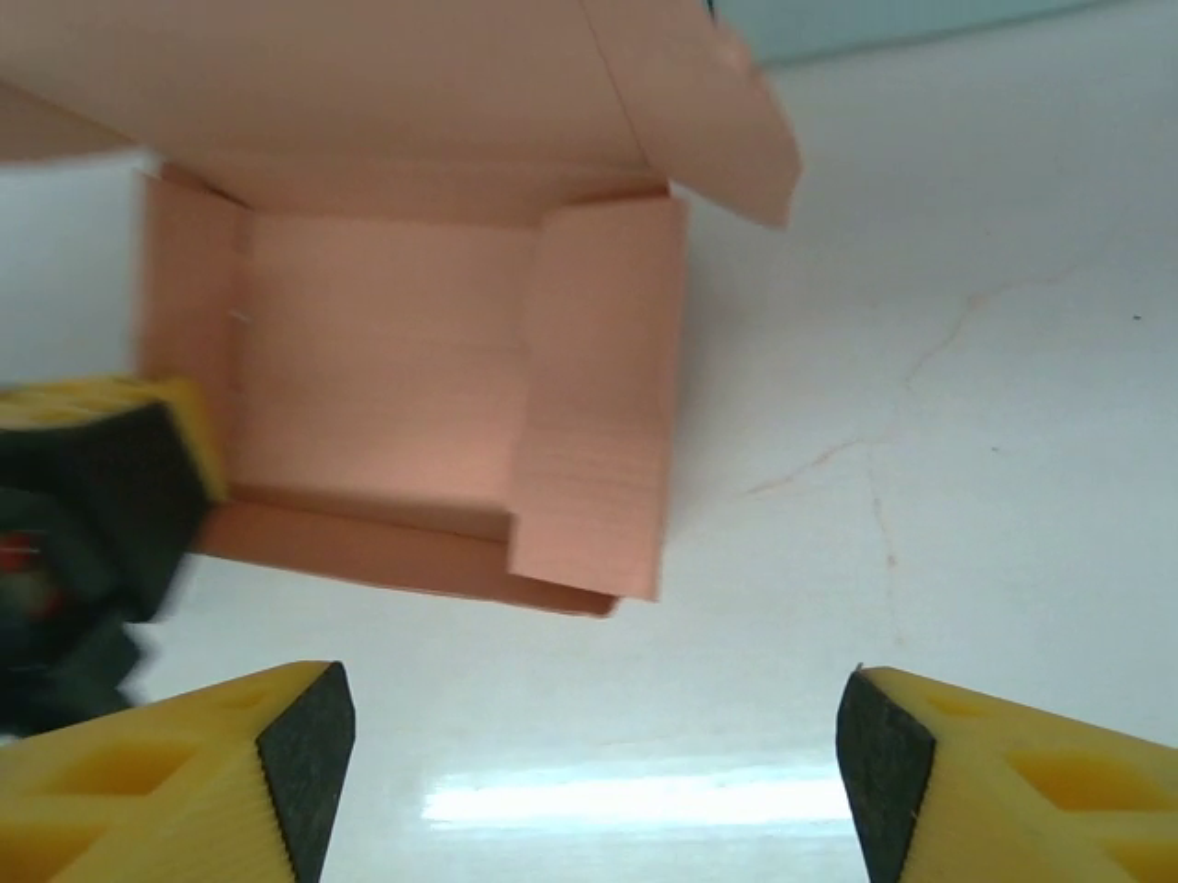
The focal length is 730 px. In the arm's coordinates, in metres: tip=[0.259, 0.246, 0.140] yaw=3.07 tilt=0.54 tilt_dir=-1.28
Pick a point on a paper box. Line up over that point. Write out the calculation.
Paper box: at (370, 366)
Going straight down, the gripper lands at: (681, 567)
Offset right in the picture ≈ -0.101 m
Offset up in the picture ≈ 0.062 m
Picture right, in the arm's axes = (cos(yaw), sin(yaw)) = (cos(3.07), sin(3.07)) = (-0.997, 0.072)
Picture up, in the arm's axes = (-sin(yaw), cos(yaw)) = (-0.072, -0.997)
Move = offset right * picture right + offset up * picture up = -0.101 * (-0.997, 0.072) + 0.062 * (-0.072, -0.997) = (0.096, -0.069) m
Target = tip + move = (0.259, 0.246) + (0.096, -0.069) = (0.355, 0.177) m
Length of the move = sqrt(0.096^2 + (-0.069)^2) = 0.118 m
Lined up already (within 0.02 m)? 0.118 >= 0.02, so no
